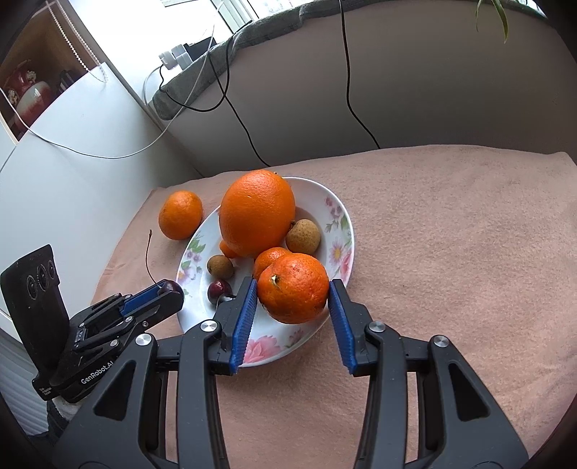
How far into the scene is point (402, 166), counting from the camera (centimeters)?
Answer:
Around 20.1 cm
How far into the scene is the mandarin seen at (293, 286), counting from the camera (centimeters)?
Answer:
Around 10.4 cm
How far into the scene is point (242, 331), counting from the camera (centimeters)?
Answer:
Around 8.1 cm
